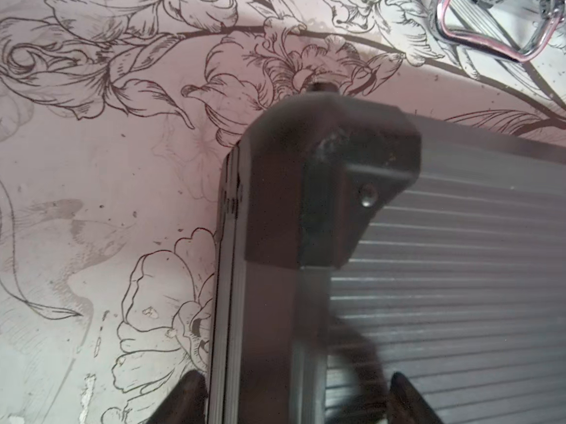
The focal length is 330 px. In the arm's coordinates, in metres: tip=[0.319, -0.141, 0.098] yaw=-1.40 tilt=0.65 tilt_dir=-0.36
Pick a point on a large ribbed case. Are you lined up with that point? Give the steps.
Large ribbed case: pixel (564, 285)
Spot straight below the gripper: (295, 390)
Offset right in the picture ≈ 0.100 m
Offset up in the picture ≈ 0.024 m
Picture right, in the arm's axes = (cos(yaw), sin(yaw)) = (cos(-1.40), sin(-1.40)) = (0.170, -0.985)
Picture up, in the arm's axes = (-sin(yaw), cos(yaw)) = (0.985, 0.170)
Move = offset right · picture right + offset up · picture up = 0.100 · (0.170, -0.985) + 0.024 · (0.985, 0.170) = (0.041, -0.094) m
New position = tip + move = (0.319, -0.141) + (0.041, -0.094) = (0.360, -0.235) m
Distance to move = √(0.041² + (-0.094)²) = 0.103 m
Lined up (within 0.02 m)? 0.103 ≥ 0.02, so no
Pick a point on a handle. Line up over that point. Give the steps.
Handle: pixel (489, 45)
Spot straight below the gripper: (295, 390)
Offset right in the picture ≈ 0.181 m
Offset up in the picture ≈ 0.171 m
Picture right, in the arm's axes = (cos(yaw), sin(yaw)) = (cos(-1.40), sin(-1.40)) = (0.170, -0.985)
Picture up, in the arm's axes = (-sin(yaw), cos(yaw)) = (0.985, 0.170)
Move = offset right · picture right + offset up · picture up = 0.181 · (0.170, -0.985) + 0.171 · (0.985, 0.170) = (0.199, -0.149) m
New position = tip + move = (0.319, -0.141) + (0.199, -0.149) = (0.518, -0.290) m
Distance to move = √(0.199² + (-0.149)²) = 0.249 m
Lined up before the move (within 0.02 m)? 0.249 ≥ 0.02, so no
